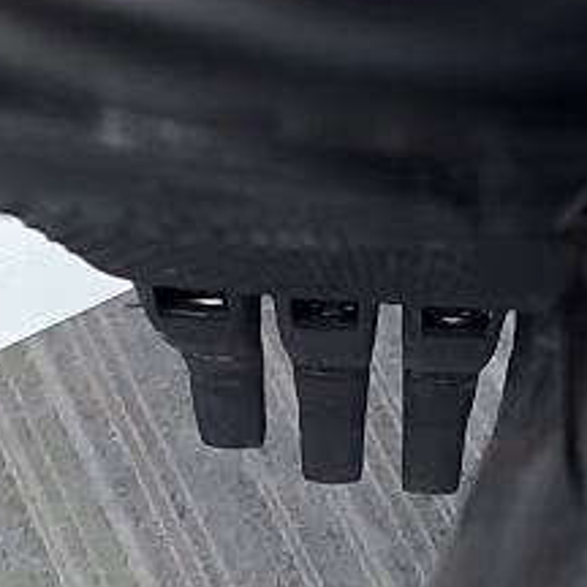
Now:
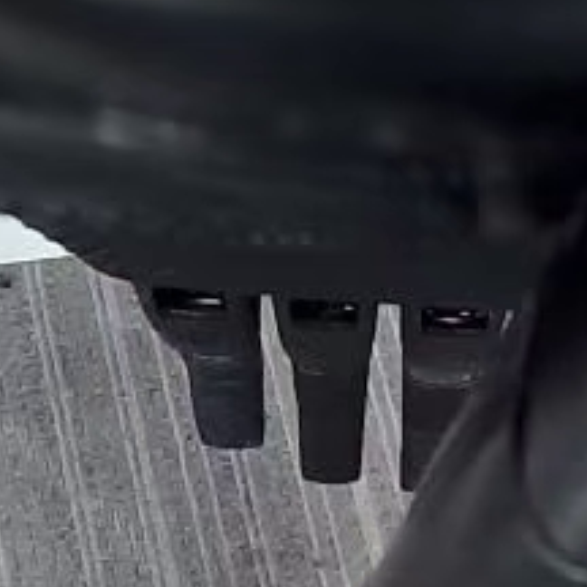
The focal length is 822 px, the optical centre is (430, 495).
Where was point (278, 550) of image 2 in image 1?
hidden
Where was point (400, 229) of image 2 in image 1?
on the gripper
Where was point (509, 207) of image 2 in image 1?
on the gripper
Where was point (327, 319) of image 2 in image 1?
on the gripper
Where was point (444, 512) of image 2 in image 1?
on the gripper
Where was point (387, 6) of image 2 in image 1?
on the gripper
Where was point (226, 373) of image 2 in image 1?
on the gripper
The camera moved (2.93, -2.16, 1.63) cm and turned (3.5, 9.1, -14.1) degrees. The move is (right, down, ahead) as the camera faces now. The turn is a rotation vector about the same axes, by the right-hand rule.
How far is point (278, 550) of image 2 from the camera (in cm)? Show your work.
Match in image 1: hidden, so can't triangulate
Depth ≈ 64.4 cm
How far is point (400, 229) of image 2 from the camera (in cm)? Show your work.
Match in image 1: it moves with the camera, so can't triangulate
Depth ≈ 6.4 cm
